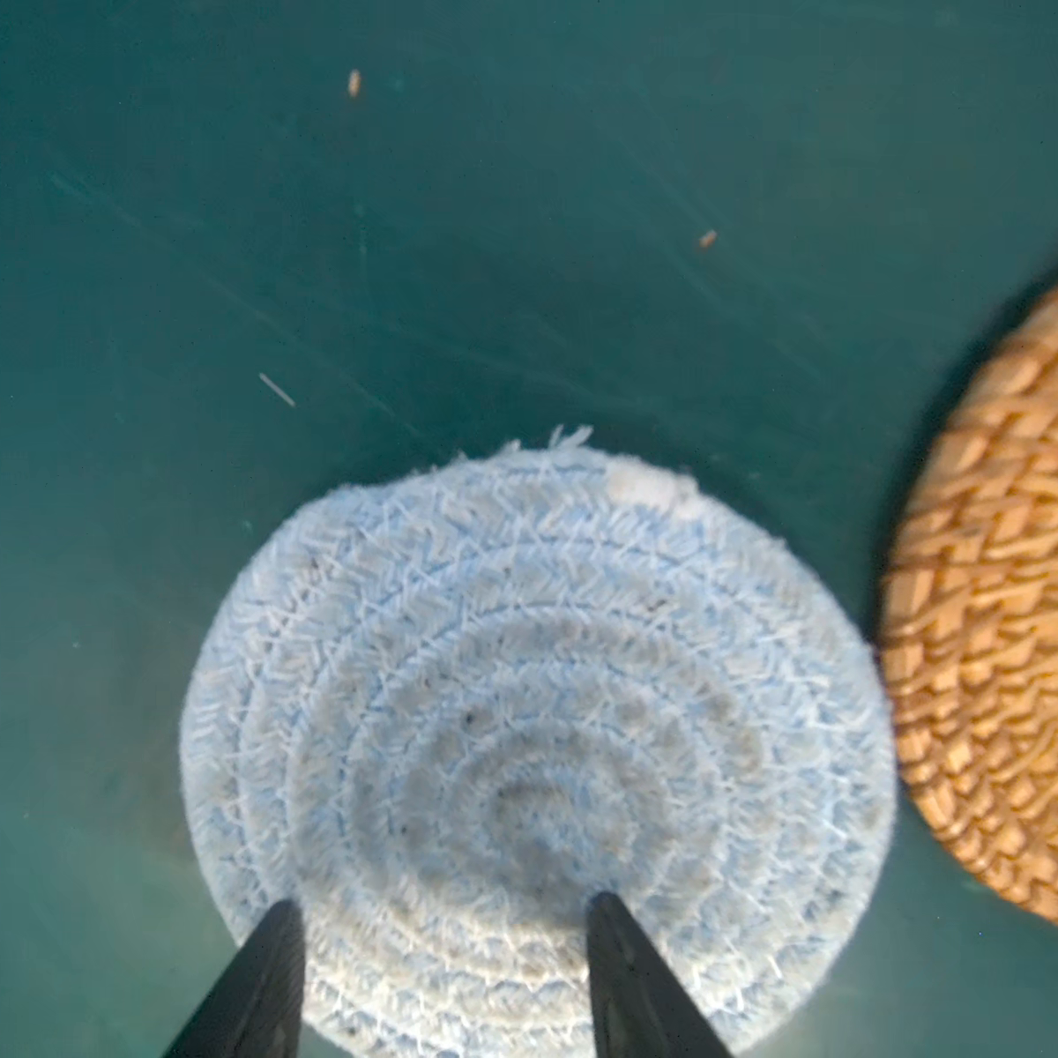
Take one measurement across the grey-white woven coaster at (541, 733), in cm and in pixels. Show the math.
Real size ≈ 10.5 cm
Edge pixels: (179, 744), (892, 744)
Apparent size = 892 - 179 = 713 px
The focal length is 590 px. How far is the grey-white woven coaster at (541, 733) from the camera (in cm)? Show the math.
Depth = focal length × real size / apparent size = 590 × 10.5 / 713 = 8.7 cm
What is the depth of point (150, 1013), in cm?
11.0
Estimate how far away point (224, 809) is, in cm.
9.1
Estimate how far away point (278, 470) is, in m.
0.088
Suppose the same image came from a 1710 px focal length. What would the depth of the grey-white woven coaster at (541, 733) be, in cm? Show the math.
Depth = focal length × real size / apparent size = 1710 × 10.5 / 713 = 25.2 cm
